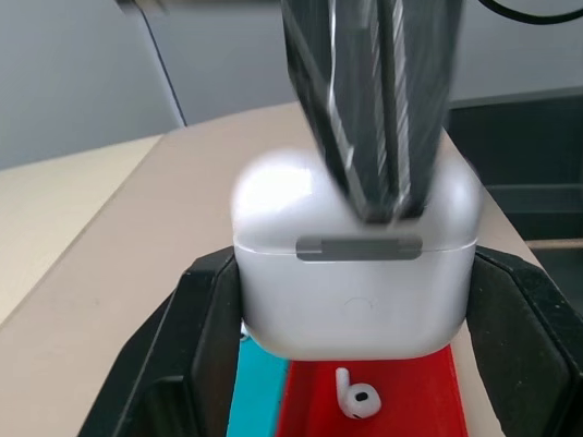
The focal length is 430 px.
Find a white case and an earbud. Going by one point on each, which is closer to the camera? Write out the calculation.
White case: pixel (320, 300), depth ≈ 8.8 cm
Earbud: pixel (359, 399), depth ≈ 20.0 cm
Compare the depths: 8.8 < 20.0
Closer: white case
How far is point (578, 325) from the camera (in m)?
0.07
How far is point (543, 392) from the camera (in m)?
0.06
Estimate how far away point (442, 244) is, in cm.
8.2
